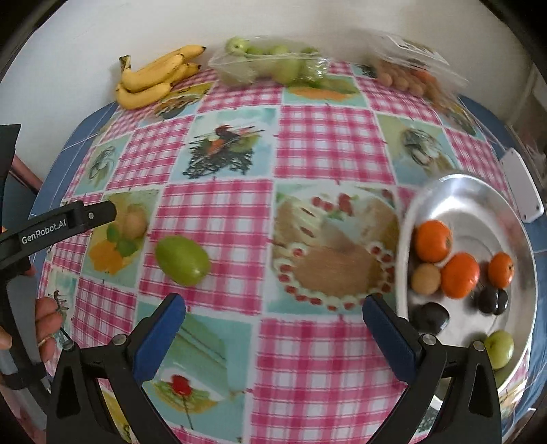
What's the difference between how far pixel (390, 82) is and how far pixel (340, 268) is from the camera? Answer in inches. 3.1
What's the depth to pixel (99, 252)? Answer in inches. 7.5
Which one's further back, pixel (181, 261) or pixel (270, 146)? pixel (270, 146)
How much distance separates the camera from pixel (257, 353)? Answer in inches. 5.5
